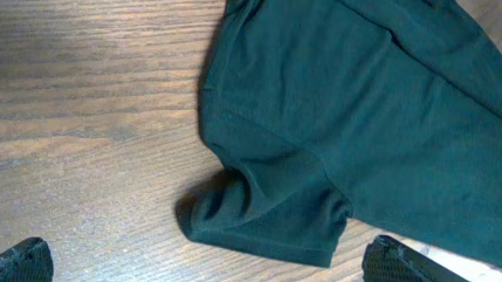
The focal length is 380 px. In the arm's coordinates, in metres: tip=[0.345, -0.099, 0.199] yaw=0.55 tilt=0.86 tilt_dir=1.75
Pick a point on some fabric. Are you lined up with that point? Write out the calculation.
Fabric: at (377, 123)
Going straight down, the gripper lands at: (97, 251)
Error right in the picture ≈ 0.283 m
Error up in the picture ≈ 0.136 m
Picture right, in the arm's axes = (cos(yaw), sin(yaw)) = (cos(0.55), sin(0.55)) = (0.853, 0.523)
Picture up, in the arm's axes = (-sin(yaw), cos(yaw)) = (-0.523, 0.853)
Move = error right · picture right + error up · picture up = 0.283 · (0.853, 0.523) + 0.136 · (-0.523, 0.853) = (0.170, 0.264) m
Goal = tip + move = (0.345, -0.099) + (0.170, 0.264) = (0.515, 0.165) m
Length of the move = √(0.170² + 0.264²) = 0.314 m
Lined up (within 0.02 m)? 0.314 ≥ 0.02, so no
